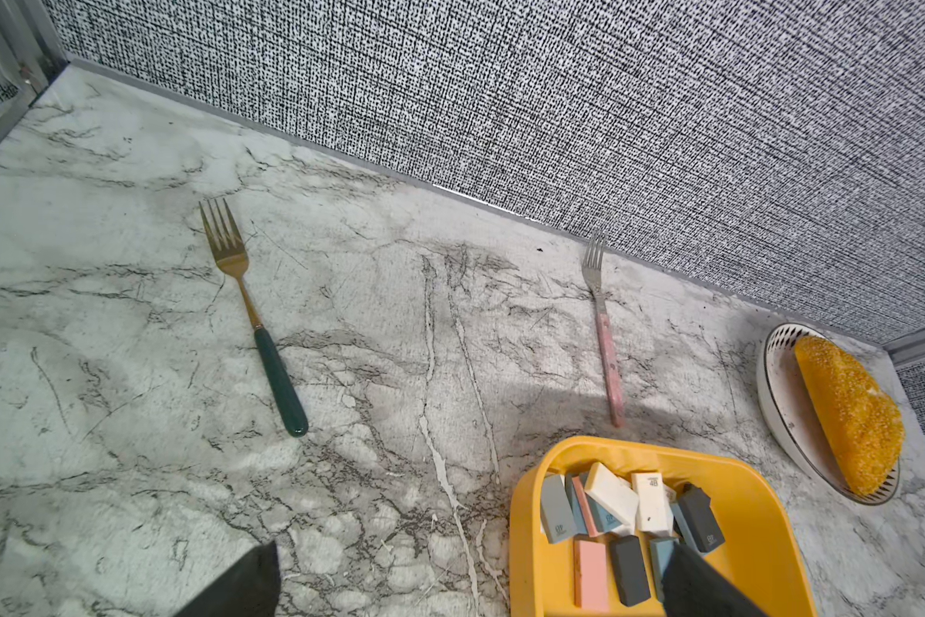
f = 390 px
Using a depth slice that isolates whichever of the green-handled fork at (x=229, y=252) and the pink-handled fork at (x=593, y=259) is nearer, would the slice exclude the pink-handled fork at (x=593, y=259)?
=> yes
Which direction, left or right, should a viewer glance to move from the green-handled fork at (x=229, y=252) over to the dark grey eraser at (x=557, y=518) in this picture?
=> right
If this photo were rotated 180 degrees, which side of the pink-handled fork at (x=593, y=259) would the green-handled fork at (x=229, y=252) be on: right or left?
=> right
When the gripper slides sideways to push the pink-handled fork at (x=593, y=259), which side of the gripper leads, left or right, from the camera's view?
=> right
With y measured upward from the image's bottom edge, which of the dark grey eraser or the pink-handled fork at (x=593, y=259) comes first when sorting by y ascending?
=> the dark grey eraser
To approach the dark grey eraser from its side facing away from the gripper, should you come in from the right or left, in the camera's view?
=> right
